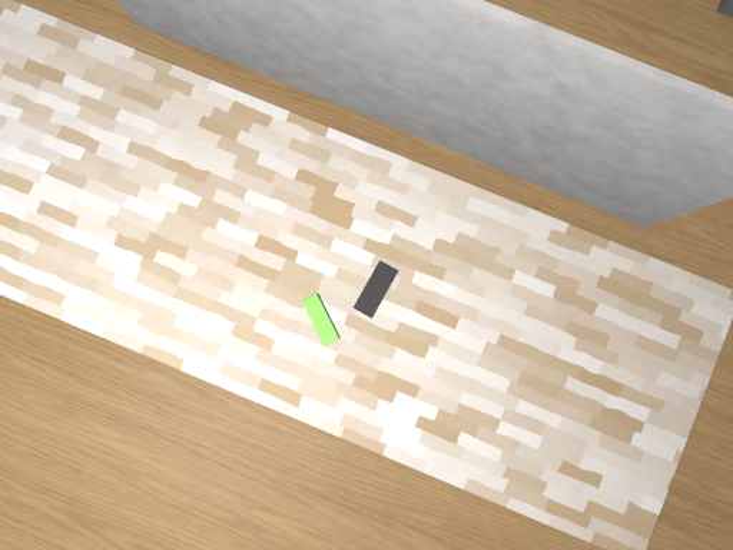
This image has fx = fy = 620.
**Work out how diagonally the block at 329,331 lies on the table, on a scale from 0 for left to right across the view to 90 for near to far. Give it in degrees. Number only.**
63

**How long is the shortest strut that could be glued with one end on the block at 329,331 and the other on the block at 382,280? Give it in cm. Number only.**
4.7

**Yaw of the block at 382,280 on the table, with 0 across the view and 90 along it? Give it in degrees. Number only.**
61

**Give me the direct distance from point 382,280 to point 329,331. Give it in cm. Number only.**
14.0

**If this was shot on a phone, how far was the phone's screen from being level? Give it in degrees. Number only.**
4

